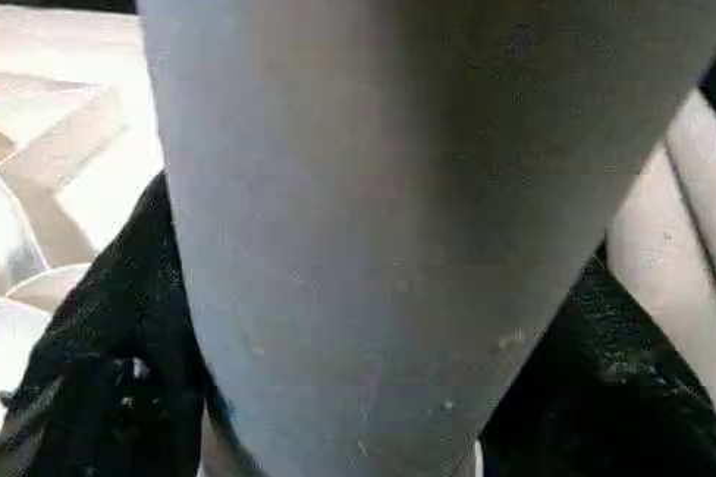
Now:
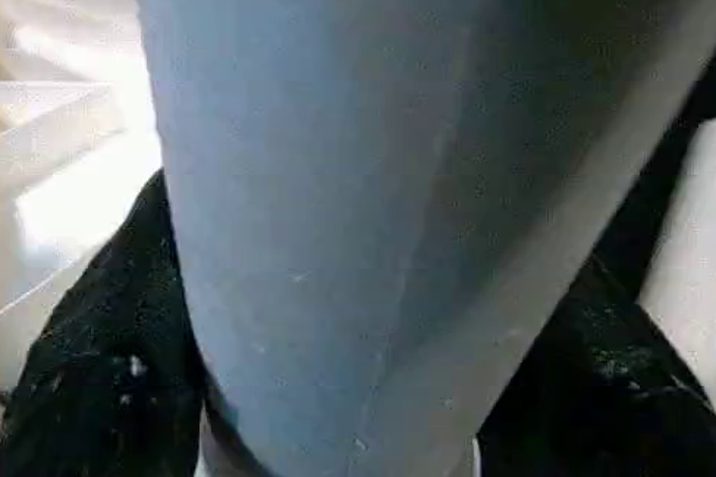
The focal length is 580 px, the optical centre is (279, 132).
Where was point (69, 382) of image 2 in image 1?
on the gripper
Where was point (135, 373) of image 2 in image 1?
on the gripper
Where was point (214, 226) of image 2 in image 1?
on the gripper
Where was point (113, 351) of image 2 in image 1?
on the gripper
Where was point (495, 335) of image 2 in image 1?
on the gripper
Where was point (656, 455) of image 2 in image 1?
on the gripper
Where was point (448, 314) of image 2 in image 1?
on the gripper
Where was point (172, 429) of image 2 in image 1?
on the gripper
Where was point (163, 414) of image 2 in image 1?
on the gripper
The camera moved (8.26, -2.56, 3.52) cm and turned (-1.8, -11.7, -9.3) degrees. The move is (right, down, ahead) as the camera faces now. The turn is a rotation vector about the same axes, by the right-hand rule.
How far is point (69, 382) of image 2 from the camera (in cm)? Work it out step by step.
Match in image 1: it moves with the camera, so can't triangulate
Depth by eye ≈ 6.4 cm
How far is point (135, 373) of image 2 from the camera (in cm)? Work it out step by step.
Match in image 1: it moves with the camera, so can't triangulate
Depth by eye ≈ 6.7 cm
